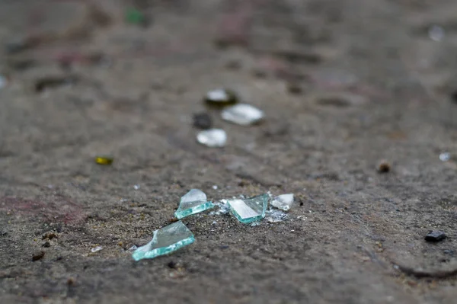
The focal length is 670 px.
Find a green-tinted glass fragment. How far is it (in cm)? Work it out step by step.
Pixel: (165, 241)
Edge pixels: (132, 257), (190, 230)
Size in pixels = sqrt((190 - 132)**2 + (257 - 230)**2) = 64 px
Real size ~ 3.0 cm
Distance = focal length * real size / size in pixels = 670 * 3.0 / 64 = 31.4 cm
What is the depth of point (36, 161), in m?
0.40
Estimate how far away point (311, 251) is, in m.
0.32
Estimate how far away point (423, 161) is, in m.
0.40
